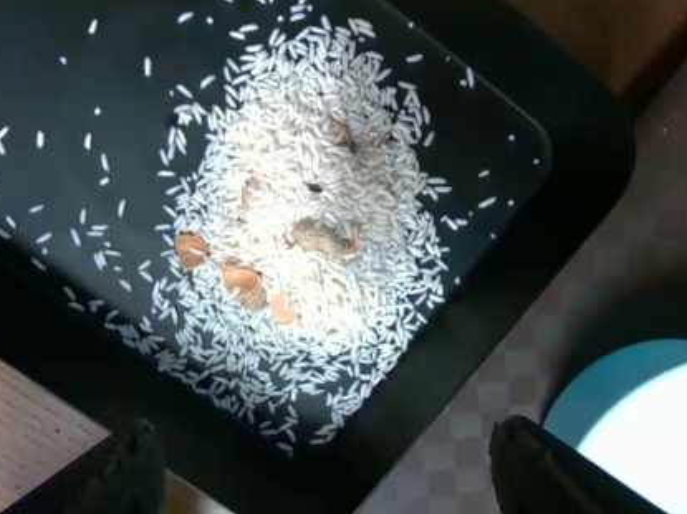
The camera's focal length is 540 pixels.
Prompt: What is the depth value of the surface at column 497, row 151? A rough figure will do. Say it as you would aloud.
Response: twenty centimetres

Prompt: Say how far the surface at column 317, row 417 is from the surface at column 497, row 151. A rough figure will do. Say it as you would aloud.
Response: thirteen centimetres

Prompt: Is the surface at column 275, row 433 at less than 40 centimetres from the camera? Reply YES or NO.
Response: YES

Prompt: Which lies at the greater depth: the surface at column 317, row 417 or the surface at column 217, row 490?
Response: the surface at column 317, row 417

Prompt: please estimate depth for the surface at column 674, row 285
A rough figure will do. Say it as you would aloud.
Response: twenty-two centimetres

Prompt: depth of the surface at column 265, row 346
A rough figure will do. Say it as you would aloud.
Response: twenty-two centimetres

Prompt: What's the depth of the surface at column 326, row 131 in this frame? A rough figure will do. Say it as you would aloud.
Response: nineteen centimetres

